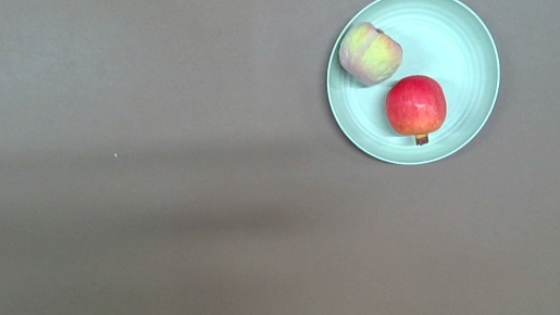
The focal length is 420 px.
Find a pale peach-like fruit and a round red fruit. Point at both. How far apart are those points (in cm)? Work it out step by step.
Pale peach-like fruit: at (371, 53), depth ≈ 50.8 cm
Round red fruit: at (414, 106), depth ≈ 51.2 cm
Gap across the image ≈ 8.3 cm
Depth gap = 51.2 - 50.8 = 0.4 cm
Distance = √(gap across the image² + depth gap²) = √(8.3² + 0.4²) = 8.3 cm
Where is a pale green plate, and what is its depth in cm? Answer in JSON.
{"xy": [461, 32], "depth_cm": 54.3}
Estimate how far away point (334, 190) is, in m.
0.609
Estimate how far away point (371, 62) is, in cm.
51.2
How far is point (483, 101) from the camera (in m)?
0.553
